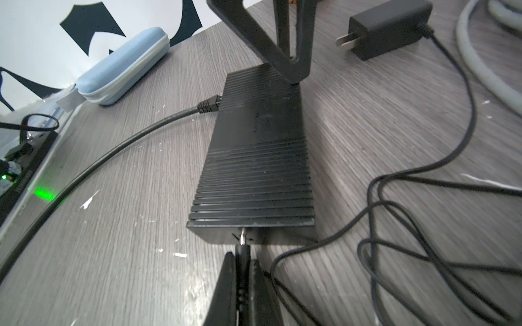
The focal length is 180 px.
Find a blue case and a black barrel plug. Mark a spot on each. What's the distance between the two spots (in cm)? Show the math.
Blue case: at (122, 65), depth ≈ 29.3 cm
Black barrel plug: at (243, 250), depth ≈ 9.1 cm
Gap in the image plane ≈ 27.7 cm
Depth gap = 29.3 - 9.1 = 20.2 cm
Distance = sqrt(gap in the image plane^2 + depth gap^2) = sqrt(27.7^2 + 20.2^2) = 34.3 cm
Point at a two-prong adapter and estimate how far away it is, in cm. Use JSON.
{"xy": [386, 28], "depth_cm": 15.0}
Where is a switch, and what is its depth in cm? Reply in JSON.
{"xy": [254, 158], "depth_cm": 10.9}
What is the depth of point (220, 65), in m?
0.257
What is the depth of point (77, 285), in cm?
13.0
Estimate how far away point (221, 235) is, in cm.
9.8
